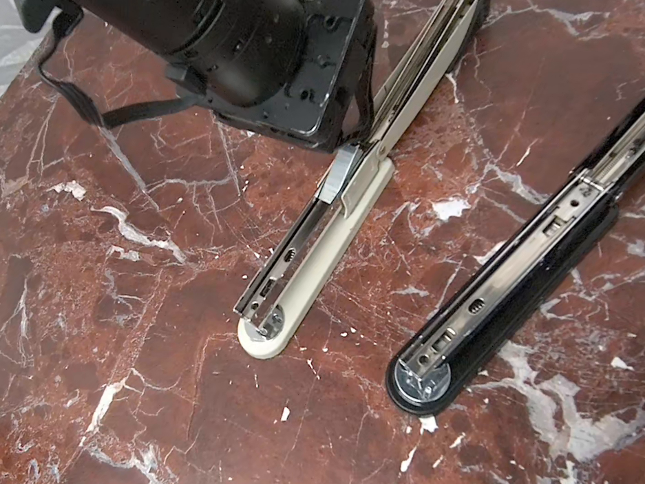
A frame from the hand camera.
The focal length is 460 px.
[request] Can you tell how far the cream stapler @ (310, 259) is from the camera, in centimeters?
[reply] I'd estimate 30.5 centimeters.
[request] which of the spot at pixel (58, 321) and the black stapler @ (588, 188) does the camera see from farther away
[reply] Looks like the spot at pixel (58, 321).
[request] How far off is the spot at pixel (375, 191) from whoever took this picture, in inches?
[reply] Approximately 12.6 inches.
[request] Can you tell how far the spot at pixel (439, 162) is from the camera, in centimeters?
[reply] About 32.6 centimeters from the camera.
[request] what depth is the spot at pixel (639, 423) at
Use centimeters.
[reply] Around 23.1 centimeters.
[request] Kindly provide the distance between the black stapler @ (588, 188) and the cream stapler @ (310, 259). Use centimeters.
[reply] ~15.6 centimeters
